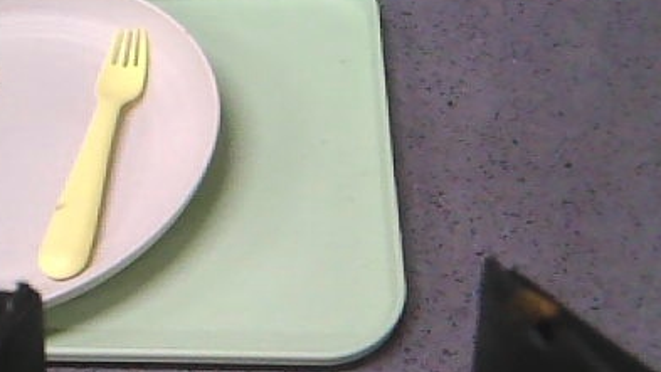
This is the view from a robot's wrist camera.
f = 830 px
Prompt: Tell me the sideways distance I'd have to cover to line up with the fork @ [121, 78].
A: right: 0.070 m
B: left: 0.070 m
Response: B: left: 0.070 m

